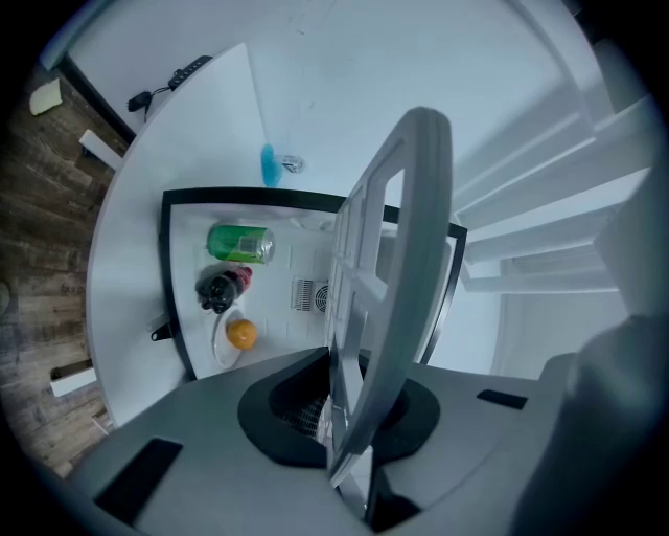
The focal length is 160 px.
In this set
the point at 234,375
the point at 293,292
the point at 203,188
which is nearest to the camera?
the point at 234,375

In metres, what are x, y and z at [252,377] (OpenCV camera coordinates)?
(-0.040, 0.053, 0.063)

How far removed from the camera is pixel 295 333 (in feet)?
1.377

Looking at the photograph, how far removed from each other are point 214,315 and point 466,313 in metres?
1.224

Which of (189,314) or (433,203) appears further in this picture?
(189,314)

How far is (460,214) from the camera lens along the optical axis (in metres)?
0.894

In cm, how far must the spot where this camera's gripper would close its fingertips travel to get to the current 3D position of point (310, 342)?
36.4

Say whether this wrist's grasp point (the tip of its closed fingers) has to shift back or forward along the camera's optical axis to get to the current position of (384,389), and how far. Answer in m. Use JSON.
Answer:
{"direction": "back", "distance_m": 0.063}

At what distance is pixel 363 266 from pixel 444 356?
1102mm

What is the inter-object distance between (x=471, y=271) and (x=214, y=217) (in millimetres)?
1231

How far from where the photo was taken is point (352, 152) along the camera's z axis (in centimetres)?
52.8

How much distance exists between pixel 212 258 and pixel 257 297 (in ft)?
0.554

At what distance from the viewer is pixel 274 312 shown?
0.401 meters

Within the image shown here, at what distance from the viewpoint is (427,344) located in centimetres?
23.8

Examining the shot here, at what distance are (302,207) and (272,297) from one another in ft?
0.958

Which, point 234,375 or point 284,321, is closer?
point 234,375

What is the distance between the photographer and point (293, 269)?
1.282 ft

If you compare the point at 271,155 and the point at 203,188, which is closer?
the point at 203,188

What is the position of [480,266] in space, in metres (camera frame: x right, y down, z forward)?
(0.912, -0.019, 0.779)

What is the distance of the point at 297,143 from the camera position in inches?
19.69

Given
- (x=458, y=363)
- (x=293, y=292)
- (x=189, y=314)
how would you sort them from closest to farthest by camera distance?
(x=189, y=314), (x=293, y=292), (x=458, y=363)

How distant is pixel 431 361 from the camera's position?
0.761 metres

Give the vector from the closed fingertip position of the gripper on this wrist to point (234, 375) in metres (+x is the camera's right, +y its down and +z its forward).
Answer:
(-0.058, -0.001, -0.048)

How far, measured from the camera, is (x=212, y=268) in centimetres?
25.0

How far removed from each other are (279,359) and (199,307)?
25.3 cm

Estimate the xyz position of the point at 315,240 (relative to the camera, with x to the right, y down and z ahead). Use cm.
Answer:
(-4.8, -7.2, 38.5)

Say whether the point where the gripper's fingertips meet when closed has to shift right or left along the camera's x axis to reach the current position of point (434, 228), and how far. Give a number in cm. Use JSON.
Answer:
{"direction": "right", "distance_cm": 2.0}
